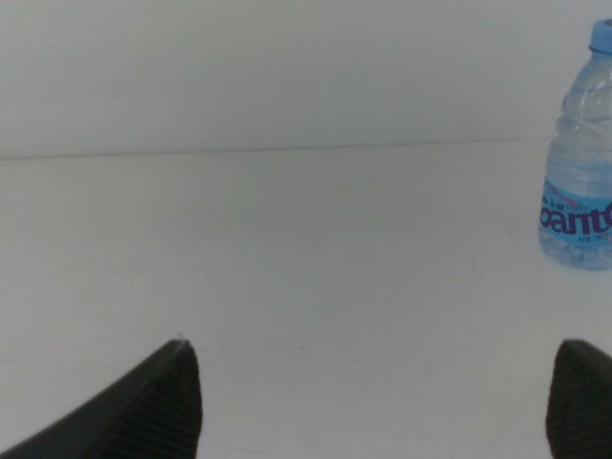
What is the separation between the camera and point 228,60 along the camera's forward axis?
0.599m

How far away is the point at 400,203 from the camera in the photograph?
1.685 ft

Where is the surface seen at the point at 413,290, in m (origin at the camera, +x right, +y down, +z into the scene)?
(0.077, 0.043, 0.408)

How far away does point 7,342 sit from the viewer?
39.5 centimetres

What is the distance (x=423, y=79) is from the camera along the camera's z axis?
58.5 cm

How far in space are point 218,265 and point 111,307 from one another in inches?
3.22

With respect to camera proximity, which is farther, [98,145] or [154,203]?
[98,145]

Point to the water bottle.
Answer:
(593, 153)

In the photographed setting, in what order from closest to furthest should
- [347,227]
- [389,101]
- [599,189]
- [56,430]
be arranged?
[56,430] → [599,189] → [347,227] → [389,101]

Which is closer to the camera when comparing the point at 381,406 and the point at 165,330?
the point at 381,406

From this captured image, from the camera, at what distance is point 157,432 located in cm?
9.7

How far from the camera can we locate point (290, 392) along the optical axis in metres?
0.338

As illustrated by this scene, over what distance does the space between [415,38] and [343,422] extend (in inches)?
15.46

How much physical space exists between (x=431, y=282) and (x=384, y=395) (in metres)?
0.111

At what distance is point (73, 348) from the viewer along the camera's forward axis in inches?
15.16

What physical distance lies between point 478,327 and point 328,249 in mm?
139

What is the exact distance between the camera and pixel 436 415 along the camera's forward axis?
31.5cm

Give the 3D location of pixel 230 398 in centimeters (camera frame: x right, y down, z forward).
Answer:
(-4.4, 9.8, 33.9)
